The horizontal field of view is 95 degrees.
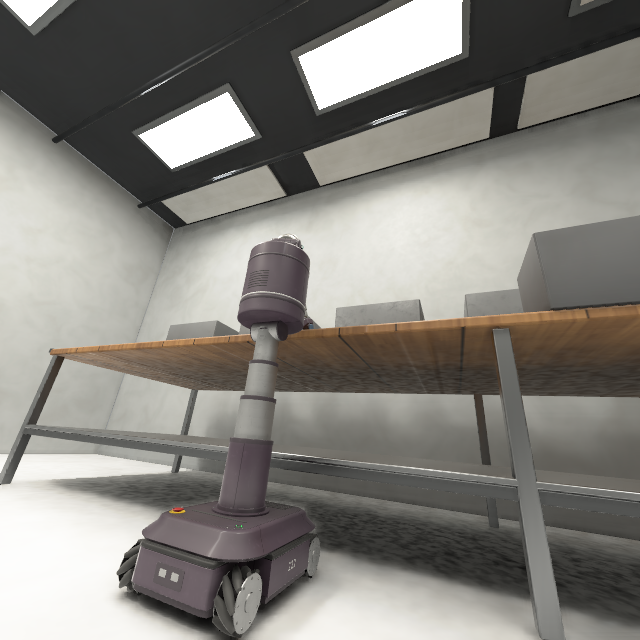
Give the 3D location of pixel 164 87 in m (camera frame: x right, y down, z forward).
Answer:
(-1.866, -2.791, 3.502)

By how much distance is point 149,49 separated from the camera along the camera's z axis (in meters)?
3.161

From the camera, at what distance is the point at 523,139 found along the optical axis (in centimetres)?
355.2

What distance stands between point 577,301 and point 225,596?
1.381 m

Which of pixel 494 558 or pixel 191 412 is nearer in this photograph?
pixel 494 558

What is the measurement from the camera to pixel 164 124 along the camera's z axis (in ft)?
12.701

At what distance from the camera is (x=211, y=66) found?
3261 mm

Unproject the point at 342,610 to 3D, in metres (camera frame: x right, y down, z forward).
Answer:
(0.065, 0.837, 0.840)

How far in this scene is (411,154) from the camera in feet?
12.887

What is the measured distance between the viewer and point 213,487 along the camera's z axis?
253.9cm

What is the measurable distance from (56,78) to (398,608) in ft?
18.771

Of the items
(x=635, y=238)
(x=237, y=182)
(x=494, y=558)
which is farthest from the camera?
(x=237, y=182)

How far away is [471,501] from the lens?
241.3cm

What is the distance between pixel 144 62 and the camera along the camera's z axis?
327.8 cm

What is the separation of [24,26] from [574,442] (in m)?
6.575

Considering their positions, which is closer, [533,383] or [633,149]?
[533,383]

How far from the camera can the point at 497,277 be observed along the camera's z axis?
3.041 m

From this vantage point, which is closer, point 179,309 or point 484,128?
point 484,128

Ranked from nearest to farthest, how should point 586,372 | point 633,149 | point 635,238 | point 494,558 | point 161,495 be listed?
point 635,238
point 494,558
point 586,372
point 161,495
point 633,149

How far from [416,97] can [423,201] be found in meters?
1.138

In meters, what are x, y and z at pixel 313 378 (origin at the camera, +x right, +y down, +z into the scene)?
(-0.052, 0.465, 2.319)

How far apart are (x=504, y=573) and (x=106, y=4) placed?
5.286 meters

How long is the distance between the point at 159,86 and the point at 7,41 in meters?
1.555
